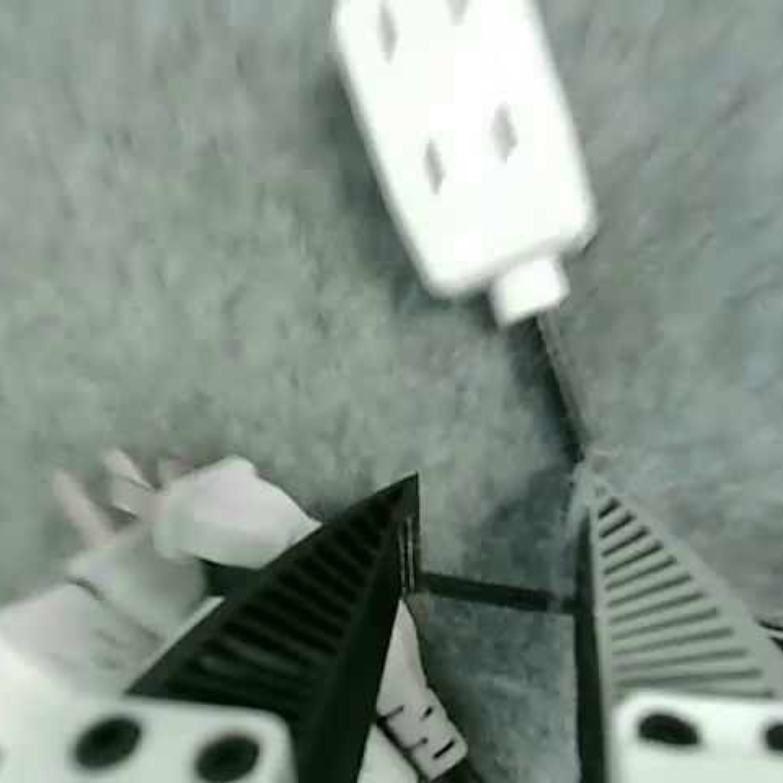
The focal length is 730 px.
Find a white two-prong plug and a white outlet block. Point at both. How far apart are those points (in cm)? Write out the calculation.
White two-prong plug: at (203, 509), depth ~ 12.9 cm
White outlet block: at (459, 141), depth ~ 11.5 cm
Difference in the image plane ~ 7.4 cm
Depth difference = 12.9 - 11.5 = 1.4 cm
Distance = sqrt(difference in the image plane**2 + depth difference**2) = sqrt(7.4**2 + 1.4**2) = 7.5 cm
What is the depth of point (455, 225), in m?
0.117
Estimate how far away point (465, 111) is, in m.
0.114
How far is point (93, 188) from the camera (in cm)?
15.1
